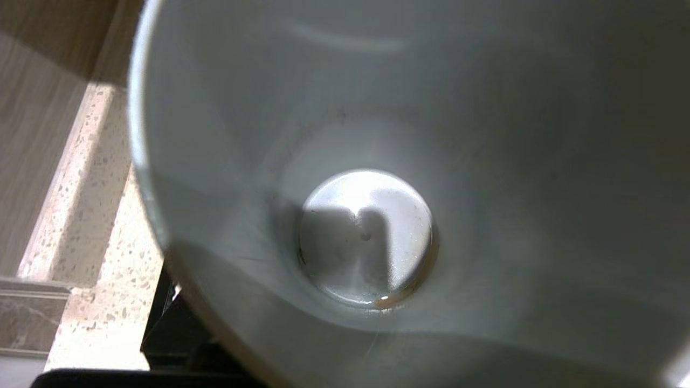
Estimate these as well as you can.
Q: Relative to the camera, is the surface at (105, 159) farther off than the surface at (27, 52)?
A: Yes.
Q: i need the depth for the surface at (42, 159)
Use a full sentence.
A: The scene depth at the surface at (42, 159) is 22 centimetres.
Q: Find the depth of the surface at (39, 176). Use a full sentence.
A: From the lens, the surface at (39, 176) is about 21 centimetres away.
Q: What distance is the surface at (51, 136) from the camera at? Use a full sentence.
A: Measured from the camera, the surface at (51, 136) is 22 centimetres away.
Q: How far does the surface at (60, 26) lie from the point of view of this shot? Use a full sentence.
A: From the viewpoint of this photo, the surface at (60, 26) is 22 centimetres away.
